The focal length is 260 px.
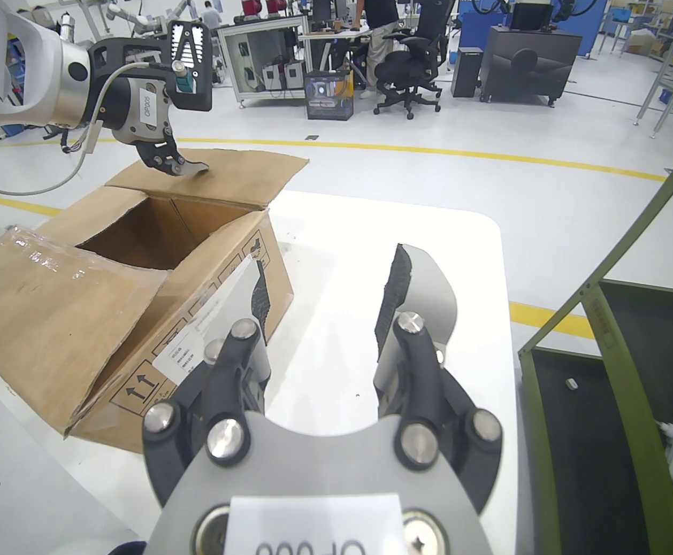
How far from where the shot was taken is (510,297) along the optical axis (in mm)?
1086

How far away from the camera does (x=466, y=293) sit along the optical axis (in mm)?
374

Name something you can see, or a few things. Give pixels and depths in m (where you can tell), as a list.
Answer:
- brown cardboard box (76, 302)
- green-framed rack (585, 395): 0.696 m

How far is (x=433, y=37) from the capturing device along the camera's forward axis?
2.200 meters

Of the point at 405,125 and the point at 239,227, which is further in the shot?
the point at 405,125

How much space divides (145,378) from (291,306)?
215 millimetres

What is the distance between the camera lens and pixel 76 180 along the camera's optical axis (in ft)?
7.281

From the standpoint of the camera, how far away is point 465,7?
294.7cm

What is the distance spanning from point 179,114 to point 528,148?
4.184m

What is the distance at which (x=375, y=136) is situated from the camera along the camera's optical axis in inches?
89.79

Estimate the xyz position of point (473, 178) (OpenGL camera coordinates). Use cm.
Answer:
(92.9, 67.4, -171.4)

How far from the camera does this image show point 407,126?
2.378m

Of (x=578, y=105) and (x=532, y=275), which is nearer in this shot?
(x=532, y=275)

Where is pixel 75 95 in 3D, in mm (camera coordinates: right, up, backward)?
(-231, 161, -193)

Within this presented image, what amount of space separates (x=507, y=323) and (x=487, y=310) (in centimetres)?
2.9

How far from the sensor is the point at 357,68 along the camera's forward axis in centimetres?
273.1

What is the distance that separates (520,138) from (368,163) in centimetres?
136.3

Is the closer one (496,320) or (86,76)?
(86,76)
